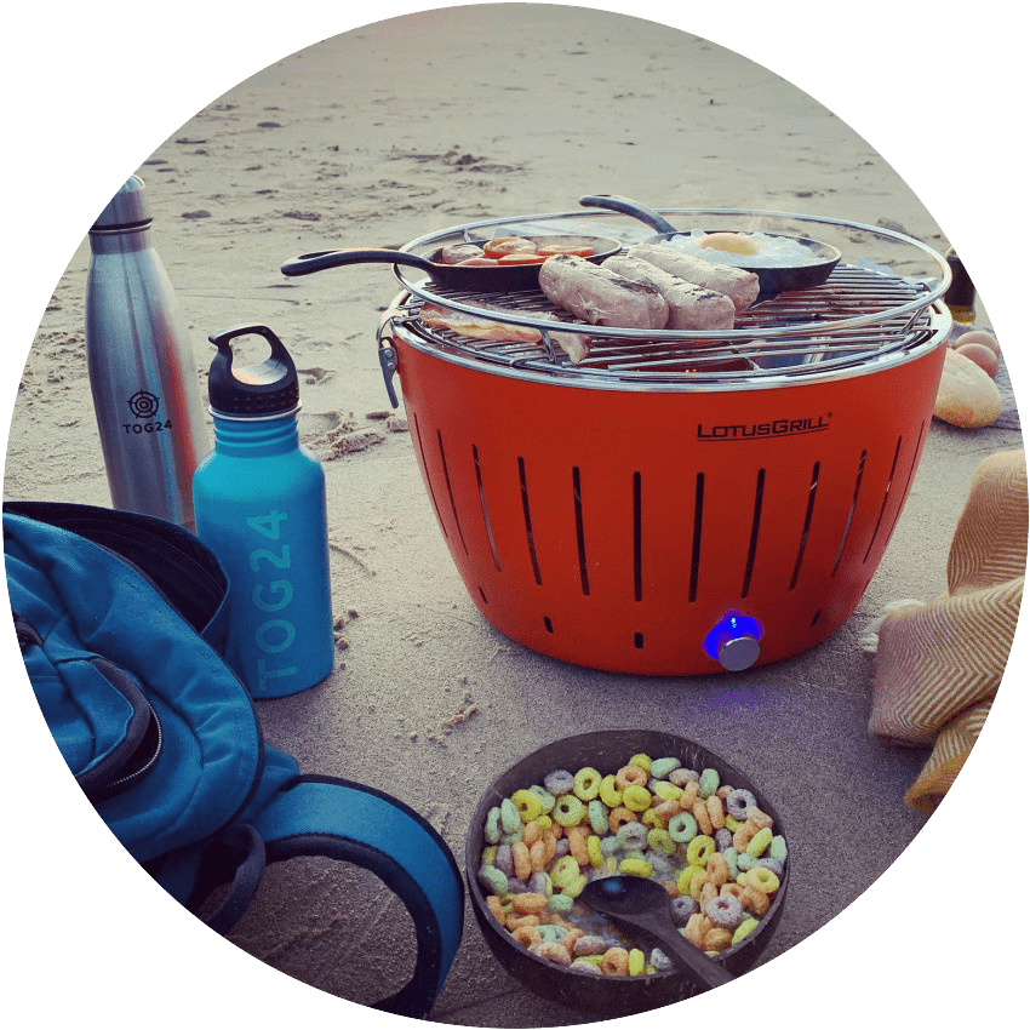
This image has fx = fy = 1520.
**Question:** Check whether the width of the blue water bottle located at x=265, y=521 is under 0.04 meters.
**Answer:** no

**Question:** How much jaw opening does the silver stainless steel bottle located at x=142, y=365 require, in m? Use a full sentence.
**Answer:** Side to side, the width of the silver stainless steel bottle located at x=142, y=365 is about 0.066 meters.

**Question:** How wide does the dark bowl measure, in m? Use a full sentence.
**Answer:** The real width of the dark bowl is roughly 0.147 meters.

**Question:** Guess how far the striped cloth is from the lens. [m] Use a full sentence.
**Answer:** Relative to the camera, the striped cloth sits at a depth of 0.839 meters.

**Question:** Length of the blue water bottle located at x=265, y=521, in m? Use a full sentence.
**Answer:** The true length of the blue water bottle located at x=265, y=521, not its pixel size, is 0.206 meters.

